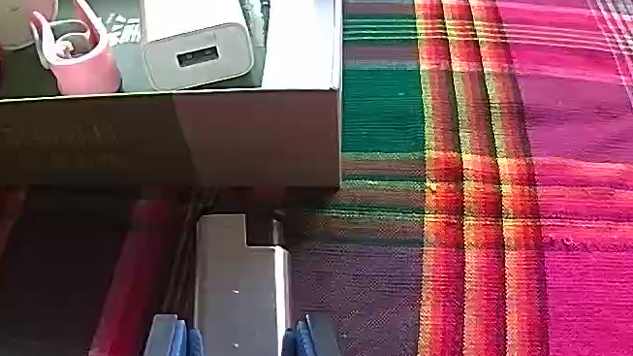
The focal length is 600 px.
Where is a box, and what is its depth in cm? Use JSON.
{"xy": [268, 130], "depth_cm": 14.2}
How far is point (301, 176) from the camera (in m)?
0.154
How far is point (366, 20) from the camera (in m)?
0.199
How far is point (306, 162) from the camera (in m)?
0.149
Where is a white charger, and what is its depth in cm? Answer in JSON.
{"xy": [198, 42], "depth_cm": 17.6}
